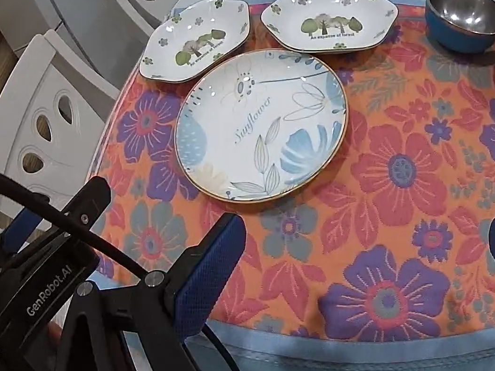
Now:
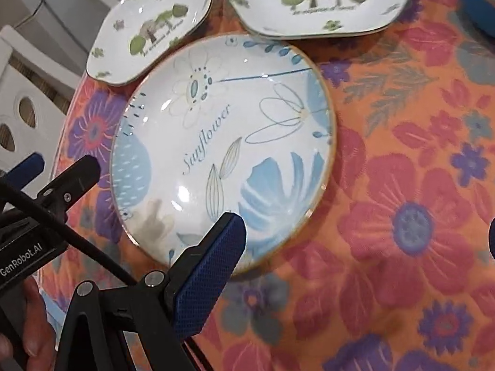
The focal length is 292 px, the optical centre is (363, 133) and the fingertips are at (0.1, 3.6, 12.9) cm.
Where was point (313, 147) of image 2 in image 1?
[332, 121]
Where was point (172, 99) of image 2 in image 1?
[223, 94]
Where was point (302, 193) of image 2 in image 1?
[326, 149]
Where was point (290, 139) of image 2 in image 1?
[316, 117]
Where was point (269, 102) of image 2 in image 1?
[299, 95]
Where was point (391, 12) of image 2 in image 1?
[380, 36]
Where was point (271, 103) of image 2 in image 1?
[301, 95]
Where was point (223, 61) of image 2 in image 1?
[263, 69]
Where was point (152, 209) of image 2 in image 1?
[208, 168]
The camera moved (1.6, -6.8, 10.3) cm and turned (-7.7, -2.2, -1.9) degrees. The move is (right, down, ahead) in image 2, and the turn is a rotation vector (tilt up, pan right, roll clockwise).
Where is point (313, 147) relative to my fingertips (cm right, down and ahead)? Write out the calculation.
In image 1: (332, 121)
Lens distortion: small
With the camera's turn undone = (332, 121) rotated by (7.7, 2.2, 1.9) degrees = (344, 80)
Shift in y = 80 - 147 = -67 px
Pixels from centre = 80 - 133 = -53 px
Depth = (focal length * move down - pixels from centre * move ahead) / shift = (292 * (-6.8) - (-53) * 10.3) / (-67) = (-1985.6 - (-545.9)) / (-67) = -1439.7 / (-67) = 21.5 cm
Right of the camera = (x - centre x) * depth / focal length = (313 - 363) * 21.5 / 292 = -3.7 cm
Down from the camera = (y - centre y) * depth / focal length = (147 - 133) * 21.5 / 292 = 1.0 cm
From the fingertips = (right, down, depth) - fingertips = (-3.7, 1.0, 21.5) - (0.1, 3.6, 12.9) = (-3.8, -2.6, 8.6) cm
Would the fingertips close on that exact spot? no
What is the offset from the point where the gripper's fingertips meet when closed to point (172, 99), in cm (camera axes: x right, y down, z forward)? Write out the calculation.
In image 1: (223, 94)
Lens distortion: too large to triangulate
Depth by eye ~ 22.5 cm
Right of the camera ~ -17.6 cm
Down from the camera ~ -3.2 cm
From the fingertips = (right, down, depth) - fingertips = (-17.6, -3.2, 22.5) - (0.1, 3.6, 12.9) = (-17.7, -6.8, 9.6) cm
Would the fingertips close on that exact spot? no
